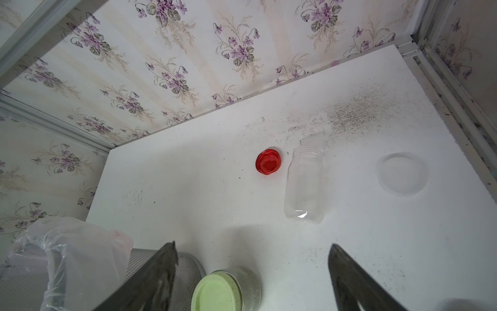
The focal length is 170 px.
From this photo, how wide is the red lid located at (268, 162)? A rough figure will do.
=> 7 cm
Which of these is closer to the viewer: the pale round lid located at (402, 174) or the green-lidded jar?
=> the green-lidded jar
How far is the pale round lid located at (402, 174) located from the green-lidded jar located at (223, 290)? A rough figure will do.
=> 37 cm
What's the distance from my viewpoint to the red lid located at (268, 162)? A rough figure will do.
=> 44 cm
